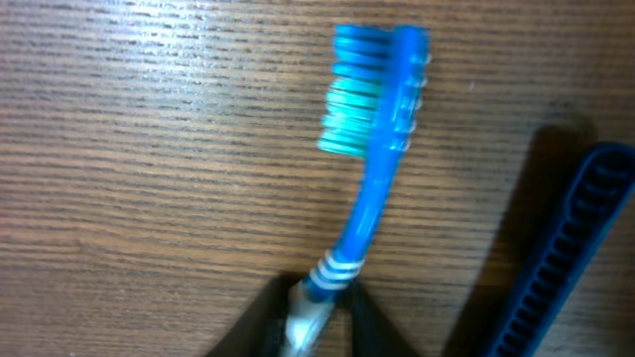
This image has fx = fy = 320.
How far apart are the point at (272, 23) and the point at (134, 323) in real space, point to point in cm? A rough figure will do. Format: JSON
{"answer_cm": 11}
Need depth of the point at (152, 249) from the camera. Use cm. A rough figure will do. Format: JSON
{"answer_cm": 10}
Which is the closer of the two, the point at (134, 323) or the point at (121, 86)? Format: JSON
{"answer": "point at (121, 86)"}
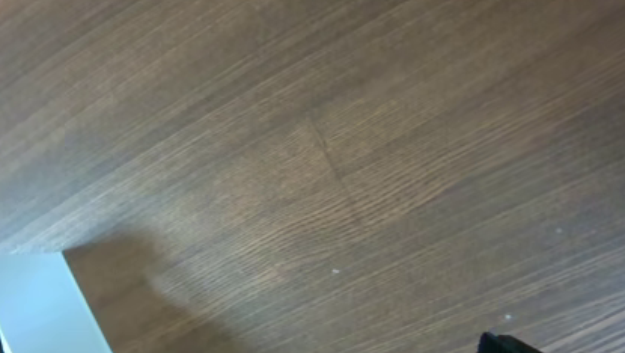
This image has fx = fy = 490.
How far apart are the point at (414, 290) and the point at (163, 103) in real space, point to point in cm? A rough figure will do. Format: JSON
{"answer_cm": 25}
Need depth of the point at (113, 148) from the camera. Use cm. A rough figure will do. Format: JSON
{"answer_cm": 41}
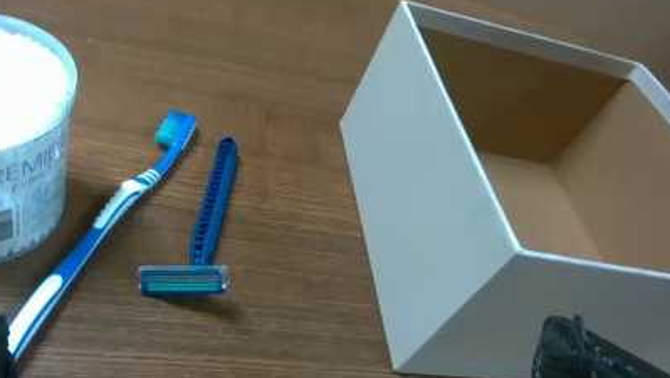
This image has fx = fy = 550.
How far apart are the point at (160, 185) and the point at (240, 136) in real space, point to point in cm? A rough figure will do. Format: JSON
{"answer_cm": 7}
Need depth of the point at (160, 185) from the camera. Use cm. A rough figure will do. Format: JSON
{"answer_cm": 30}
